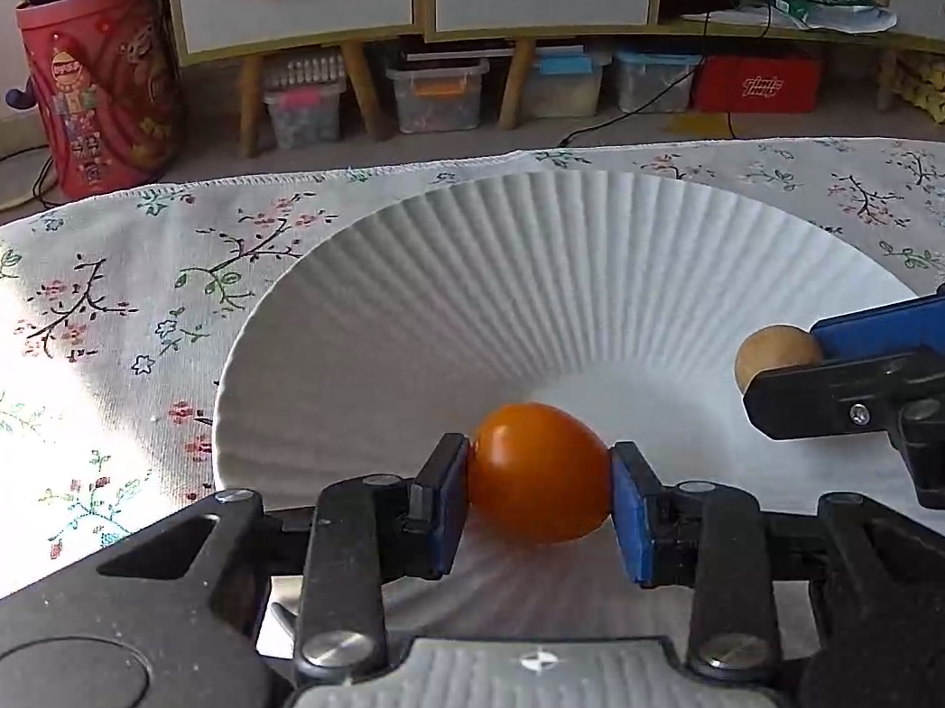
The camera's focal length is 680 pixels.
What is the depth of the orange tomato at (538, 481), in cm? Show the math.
True size ≈ 3.0 cm
Endpoints: (538, 403), (538, 542)
Size in pixels = 542 - 403 = 139 px
Distance from the camera = focal length · true size / size in pixels = 680 · 3.0 / 139 = 14.7 cm
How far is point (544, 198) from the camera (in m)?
0.239
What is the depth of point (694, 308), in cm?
22.2
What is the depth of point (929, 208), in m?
0.343
